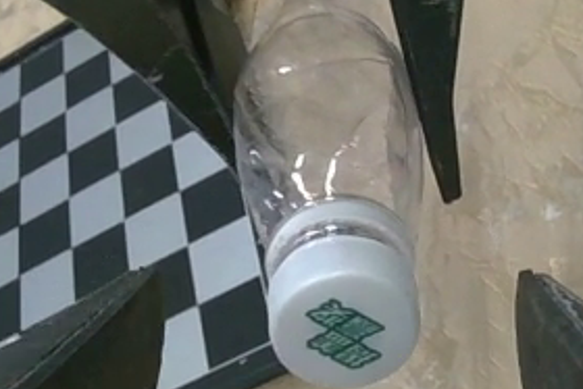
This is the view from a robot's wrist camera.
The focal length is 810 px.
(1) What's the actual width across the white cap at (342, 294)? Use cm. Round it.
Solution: 3
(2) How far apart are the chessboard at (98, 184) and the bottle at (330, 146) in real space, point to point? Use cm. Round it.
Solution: 32
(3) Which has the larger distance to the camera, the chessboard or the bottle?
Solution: chessboard
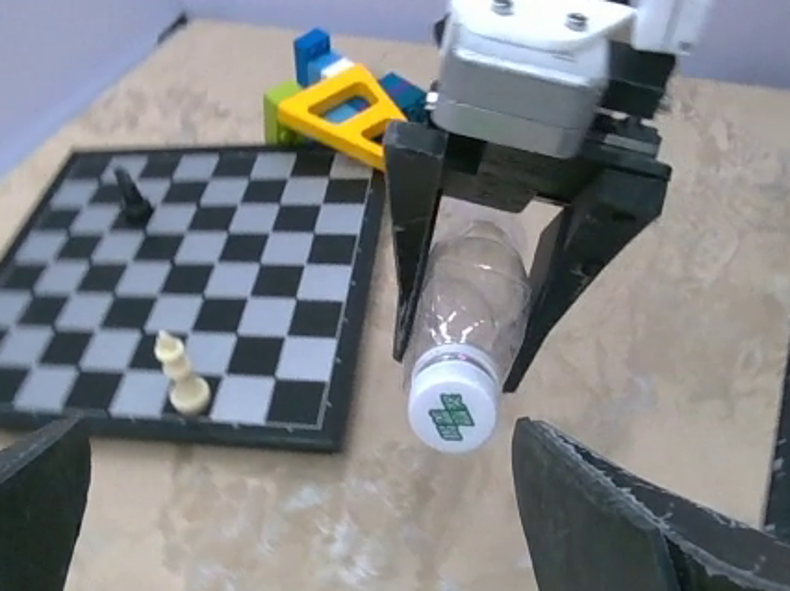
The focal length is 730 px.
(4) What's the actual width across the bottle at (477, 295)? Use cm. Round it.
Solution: 4
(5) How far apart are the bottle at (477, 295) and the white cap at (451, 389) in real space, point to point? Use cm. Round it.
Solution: 5
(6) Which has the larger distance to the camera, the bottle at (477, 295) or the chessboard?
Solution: chessboard
